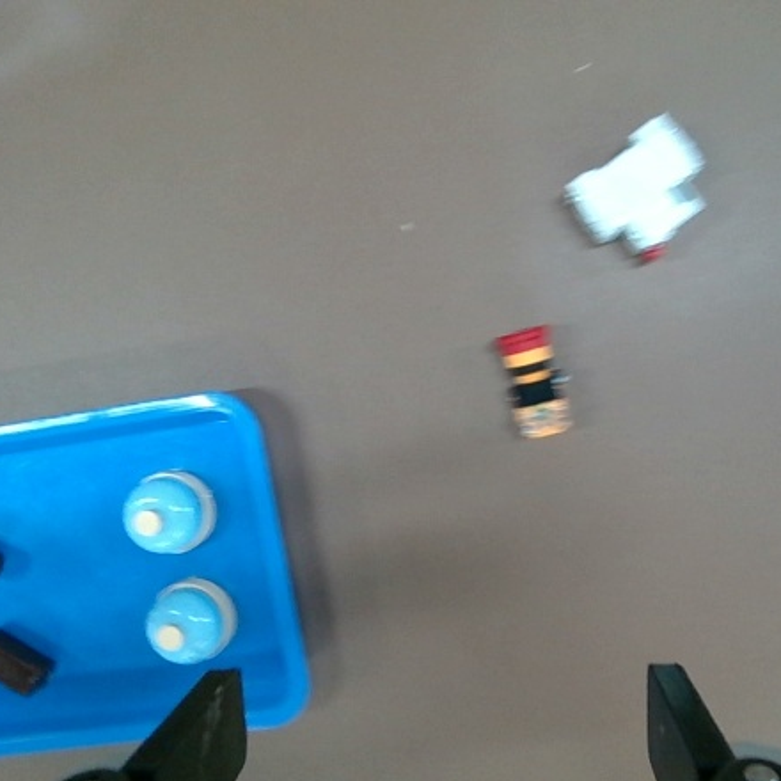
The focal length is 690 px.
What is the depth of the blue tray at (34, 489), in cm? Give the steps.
True size ≈ 26.3 cm
Opposite edges: (83, 414), (118, 741)
Size in pixels = √((118 − 83)² + (741 − 414)²) = 329 px
Distance = focal length × true size / size in pixels = 690 × 26.3 / 329 = 55.2 cm
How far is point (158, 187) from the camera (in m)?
0.518
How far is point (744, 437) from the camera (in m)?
0.503
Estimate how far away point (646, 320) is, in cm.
50.0
